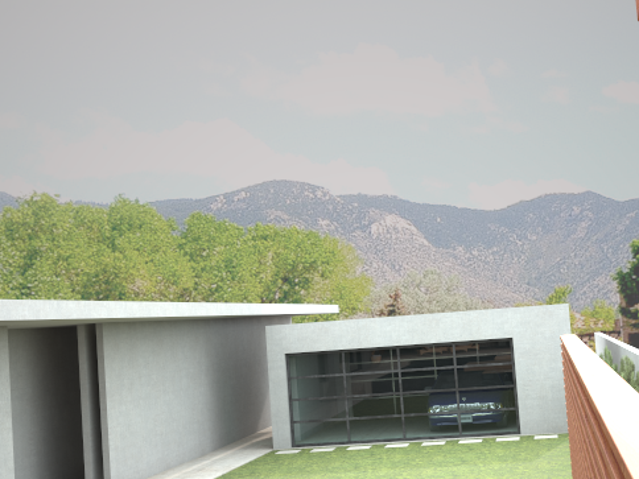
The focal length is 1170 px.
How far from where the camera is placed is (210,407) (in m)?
27.1

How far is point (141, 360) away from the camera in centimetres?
2283

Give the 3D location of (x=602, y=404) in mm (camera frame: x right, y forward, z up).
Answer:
(817, 3338, -476)

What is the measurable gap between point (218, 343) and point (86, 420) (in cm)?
743

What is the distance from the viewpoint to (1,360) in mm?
17092

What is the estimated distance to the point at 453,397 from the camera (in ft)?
84.6

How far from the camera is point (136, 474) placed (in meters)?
22.0

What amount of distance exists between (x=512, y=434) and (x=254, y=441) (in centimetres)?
664

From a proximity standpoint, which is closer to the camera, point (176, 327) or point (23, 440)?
point (23, 440)

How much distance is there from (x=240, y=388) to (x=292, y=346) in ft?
12.9

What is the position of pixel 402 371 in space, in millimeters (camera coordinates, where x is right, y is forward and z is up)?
(1847, 26003, -2945)

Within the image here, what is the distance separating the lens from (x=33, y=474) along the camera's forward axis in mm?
21164

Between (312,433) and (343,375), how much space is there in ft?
4.90

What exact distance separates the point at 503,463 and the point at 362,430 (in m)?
6.00

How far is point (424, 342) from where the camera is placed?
2583 cm

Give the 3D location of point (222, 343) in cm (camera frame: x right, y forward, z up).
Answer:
(-234, 2846, -253)

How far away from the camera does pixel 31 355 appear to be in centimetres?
2144

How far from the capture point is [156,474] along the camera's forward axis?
23081 mm

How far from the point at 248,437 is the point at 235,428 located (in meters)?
0.87
